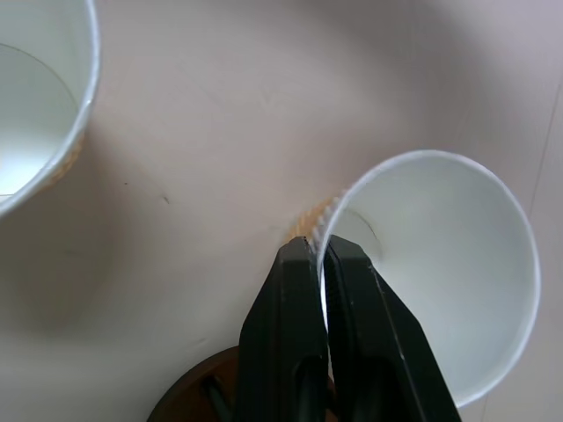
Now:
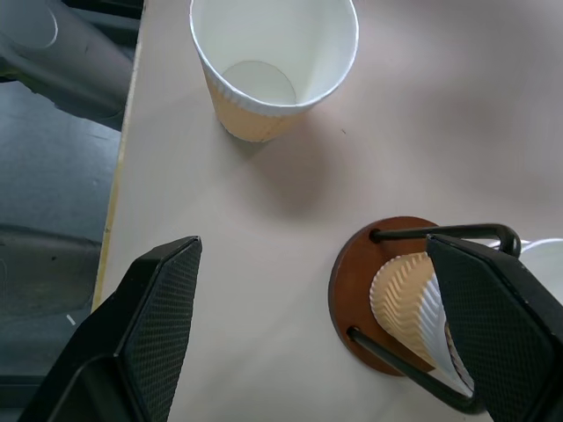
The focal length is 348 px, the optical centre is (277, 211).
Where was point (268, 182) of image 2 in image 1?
[14, 283]
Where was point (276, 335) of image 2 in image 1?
out of view
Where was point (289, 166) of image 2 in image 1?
[63, 258]
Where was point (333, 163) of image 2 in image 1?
[146, 258]
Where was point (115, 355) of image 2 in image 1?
on the gripper
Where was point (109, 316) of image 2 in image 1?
on the gripper
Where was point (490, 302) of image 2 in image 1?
on the gripper
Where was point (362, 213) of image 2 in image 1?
[180, 336]
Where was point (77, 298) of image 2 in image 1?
out of view
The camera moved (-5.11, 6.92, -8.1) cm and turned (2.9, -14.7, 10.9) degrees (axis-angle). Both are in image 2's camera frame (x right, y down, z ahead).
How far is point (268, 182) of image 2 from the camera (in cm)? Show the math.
In image 1: (14, 283)
Lens distortion: small
Corrected for the turn = (14, 283) rotated by (-2.9, 14.7, -10.9) degrees = (148, 326)
Parallax in y = 326 − 182 = 144 px
Pixels from centre = 326 − 211 = 115 px
Depth = (focal length × move down − pixels from centre × move ahead) / parallax = (348 × 6.92 − 115 × (-8.1)) / 144 = (2408.16 − (-931.5)) / 144 = 3339.66 / 144 = 23.2 cm
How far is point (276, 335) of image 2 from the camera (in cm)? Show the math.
In image 1: out of view, so can't triangulate
Estimated depth ≈ 22.7 cm
